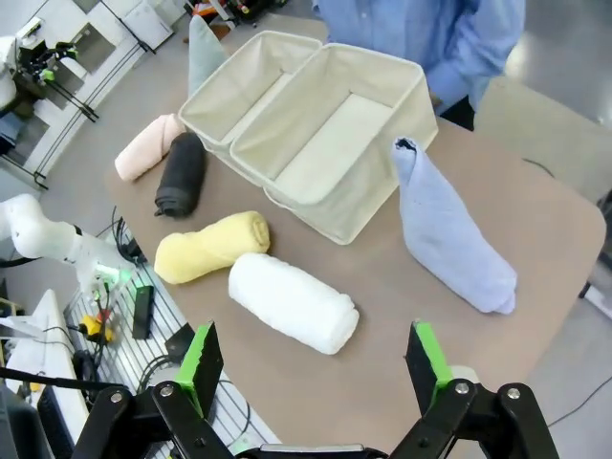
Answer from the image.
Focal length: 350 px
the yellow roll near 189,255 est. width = 7.7 centimeters
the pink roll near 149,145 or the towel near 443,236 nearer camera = the towel
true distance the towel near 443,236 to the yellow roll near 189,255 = 42.8 centimeters
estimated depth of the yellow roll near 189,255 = 60.2 centimeters
